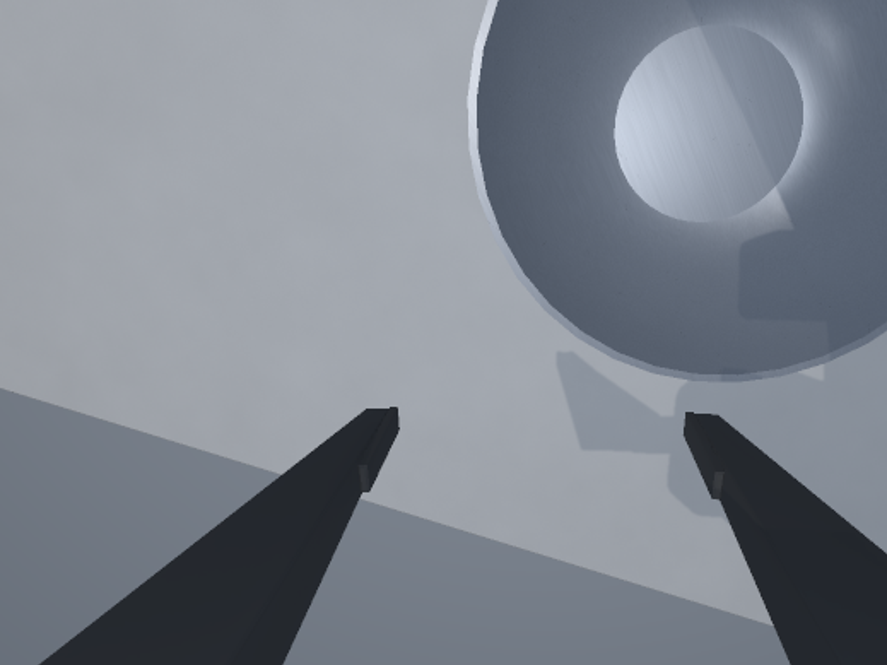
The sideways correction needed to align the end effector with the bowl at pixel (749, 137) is 8cm right.
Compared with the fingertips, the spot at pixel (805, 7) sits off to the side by 10cm right.
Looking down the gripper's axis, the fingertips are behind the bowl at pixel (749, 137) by 14cm.
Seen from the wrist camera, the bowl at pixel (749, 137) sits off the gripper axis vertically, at 6cm up.
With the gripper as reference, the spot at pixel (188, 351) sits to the left.
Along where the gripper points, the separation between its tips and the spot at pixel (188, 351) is 15cm.
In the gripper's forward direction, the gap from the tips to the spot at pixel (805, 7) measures 14cm.
